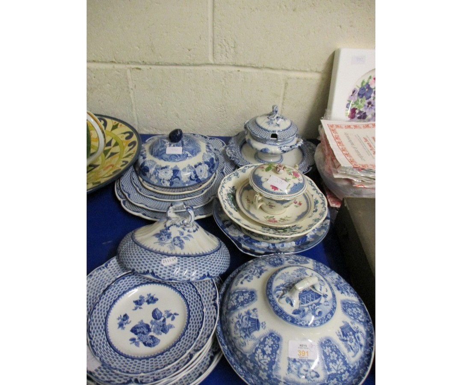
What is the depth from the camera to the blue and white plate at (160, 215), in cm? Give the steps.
Opposite edges: (115, 195), (212, 214)
Real span across the view ~ 30.0 cm
Span in pixels = sqrt((212 - 115)**2 + (214 - 195)**2) = 99 px
Focal length ~ 300 px
Depth = focal length * real span / span in pixels = 300 * 30.0 / 99 = 90.9 cm
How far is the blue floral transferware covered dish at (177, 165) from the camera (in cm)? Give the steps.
Opposite edges: (136, 162), (220, 161)
Real span across the view ~ 26.6 cm
Span in pixels = sqrt((220 - 136)**2 + (162 - 161)**2) = 84 px
Depth = focal length * real span / span in pixels = 300 * 26.6 / 84 = 95.0 cm
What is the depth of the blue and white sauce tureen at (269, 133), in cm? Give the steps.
Opposite edges: (256, 116), (282, 161)
Real span across the view ~ 17.7 cm
Span in pixels = sqrt((282 - 256)**2 + (161 - 116)**2) = 52 px
Depth = focal length * real span / span in pixels = 300 * 17.7 / 52 = 102.1 cm
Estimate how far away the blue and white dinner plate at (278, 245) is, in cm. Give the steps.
Opposite edges: (212, 216), (329, 230)
Real span across the view ~ 31.5 cm
Span in pixels = sqrt((329 - 212)**2 + (230 - 216)**2) = 118 px
Depth = focal length * real span / span in pixels = 300 * 31.5 / 118 = 80.1 cm
